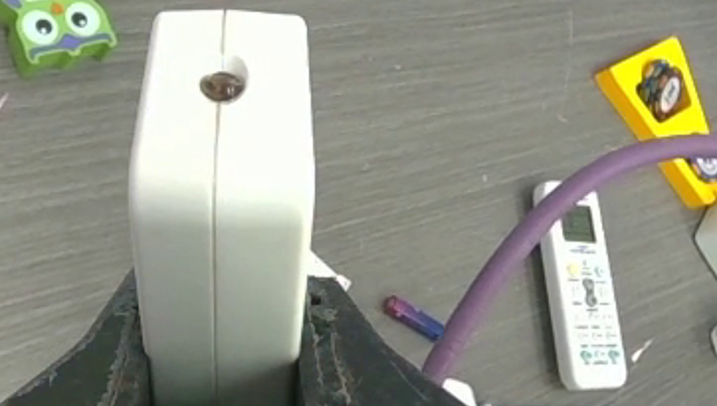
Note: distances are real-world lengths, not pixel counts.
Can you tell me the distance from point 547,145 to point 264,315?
0.53 metres

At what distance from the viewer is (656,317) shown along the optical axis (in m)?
0.63

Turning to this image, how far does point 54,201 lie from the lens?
39.7 cm

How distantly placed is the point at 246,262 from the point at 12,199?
0.33 m

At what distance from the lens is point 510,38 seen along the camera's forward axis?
61.8 cm

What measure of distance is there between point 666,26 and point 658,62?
74 millimetres

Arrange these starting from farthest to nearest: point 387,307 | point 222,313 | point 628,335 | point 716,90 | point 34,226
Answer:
point 716,90
point 628,335
point 387,307
point 34,226
point 222,313

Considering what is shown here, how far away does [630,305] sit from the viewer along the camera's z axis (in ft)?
2.02

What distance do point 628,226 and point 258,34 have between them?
22.54 inches

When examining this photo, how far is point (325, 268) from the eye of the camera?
18.65 inches

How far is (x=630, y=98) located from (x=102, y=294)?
427mm

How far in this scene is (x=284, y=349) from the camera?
0.340 ft

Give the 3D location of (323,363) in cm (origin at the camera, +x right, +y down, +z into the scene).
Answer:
(-0.4, 1.9, 10.2)

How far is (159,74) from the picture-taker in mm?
96

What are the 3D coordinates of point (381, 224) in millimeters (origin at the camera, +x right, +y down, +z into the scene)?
(12, 13, 509)

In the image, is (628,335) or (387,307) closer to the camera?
(387,307)

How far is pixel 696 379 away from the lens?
2.084 ft

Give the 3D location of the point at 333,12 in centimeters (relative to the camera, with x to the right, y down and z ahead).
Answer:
(-1.7, -11.8, 53.0)

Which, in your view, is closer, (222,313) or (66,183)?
(222,313)

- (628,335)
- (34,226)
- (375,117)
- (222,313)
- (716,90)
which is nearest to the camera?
(222,313)

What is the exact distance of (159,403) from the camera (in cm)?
10.9

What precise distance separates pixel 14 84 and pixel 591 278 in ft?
1.21

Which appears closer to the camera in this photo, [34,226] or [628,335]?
[34,226]
